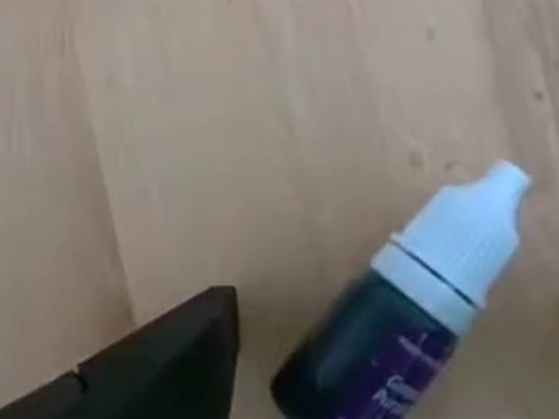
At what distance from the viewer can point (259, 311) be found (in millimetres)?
112

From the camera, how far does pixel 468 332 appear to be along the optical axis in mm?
108

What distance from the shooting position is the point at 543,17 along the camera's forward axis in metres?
0.107

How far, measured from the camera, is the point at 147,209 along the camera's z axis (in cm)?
11.5

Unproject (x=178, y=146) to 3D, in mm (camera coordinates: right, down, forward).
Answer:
(-17, -10, 114)

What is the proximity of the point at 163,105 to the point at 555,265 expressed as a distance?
7.0 cm

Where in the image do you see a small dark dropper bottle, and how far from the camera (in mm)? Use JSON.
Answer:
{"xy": [401, 342], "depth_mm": 97}

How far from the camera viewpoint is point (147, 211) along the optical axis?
0.377ft

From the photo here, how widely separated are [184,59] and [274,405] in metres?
0.059

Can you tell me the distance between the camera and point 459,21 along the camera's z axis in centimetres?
10.8

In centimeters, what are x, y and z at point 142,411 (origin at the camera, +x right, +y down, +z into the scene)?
(-1.4, 2.1, 7.1)

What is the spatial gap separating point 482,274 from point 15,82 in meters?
0.084

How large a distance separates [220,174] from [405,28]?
3.9 centimetres

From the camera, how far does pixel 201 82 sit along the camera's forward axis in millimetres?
114

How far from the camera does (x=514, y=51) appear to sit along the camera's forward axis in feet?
0.352
